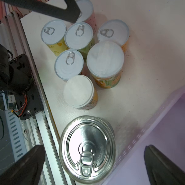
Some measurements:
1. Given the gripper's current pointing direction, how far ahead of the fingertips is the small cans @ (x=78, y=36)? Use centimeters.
About 23.1 centimeters
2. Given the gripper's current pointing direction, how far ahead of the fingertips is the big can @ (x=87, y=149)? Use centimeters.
About 4.6 centimeters
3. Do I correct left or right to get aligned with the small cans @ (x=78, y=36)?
Left
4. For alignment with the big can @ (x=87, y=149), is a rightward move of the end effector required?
No
